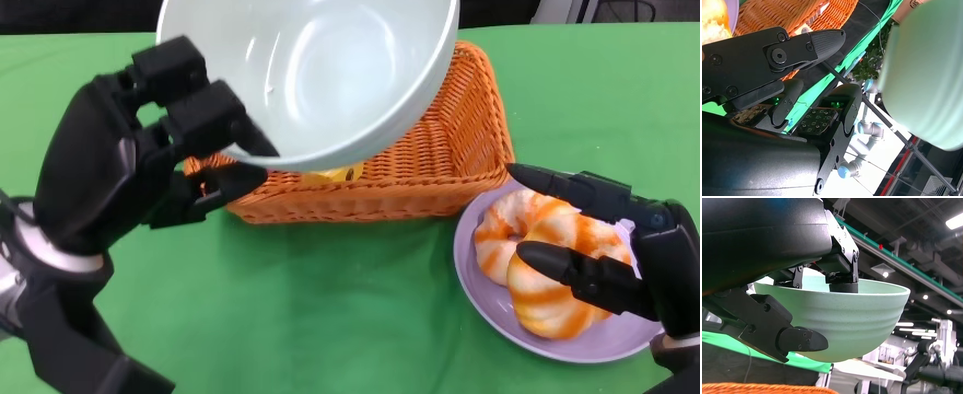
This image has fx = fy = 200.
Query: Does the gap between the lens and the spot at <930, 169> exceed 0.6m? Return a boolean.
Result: True
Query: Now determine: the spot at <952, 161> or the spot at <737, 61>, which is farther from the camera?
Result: The spot at <952, 161>.
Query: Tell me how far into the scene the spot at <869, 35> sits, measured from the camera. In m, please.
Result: 0.966m.
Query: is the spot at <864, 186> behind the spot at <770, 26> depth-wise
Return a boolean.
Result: True
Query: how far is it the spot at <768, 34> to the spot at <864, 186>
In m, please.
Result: 1.577m.
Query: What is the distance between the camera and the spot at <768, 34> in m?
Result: 0.081m.
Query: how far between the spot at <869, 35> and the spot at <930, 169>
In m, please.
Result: 0.666m.
